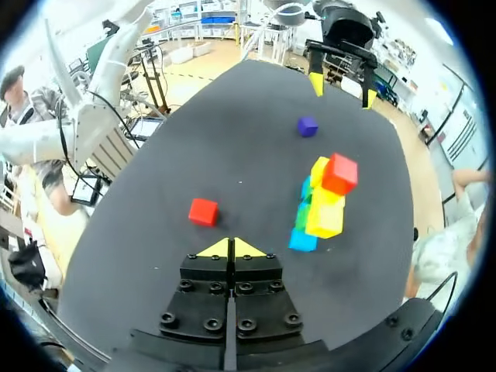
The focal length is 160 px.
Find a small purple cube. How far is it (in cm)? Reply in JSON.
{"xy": [307, 124], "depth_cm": 29.8}
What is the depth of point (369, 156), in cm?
30.0
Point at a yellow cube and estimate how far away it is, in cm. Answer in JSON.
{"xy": [318, 170], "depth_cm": 18.1}
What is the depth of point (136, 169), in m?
0.268
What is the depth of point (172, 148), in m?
0.292
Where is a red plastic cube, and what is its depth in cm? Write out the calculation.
Position in the image: (204, 211)
Edge pixels: (190, 209), (216, 215)
Span in the image = √((216 − 190)² + (215 − 209)²) = 27 px
True span ≈ 3.4 cm
Depth = focal length × true span ÷ span in the image = 160 × 3.4 ÷ 27 = 20.1 cm
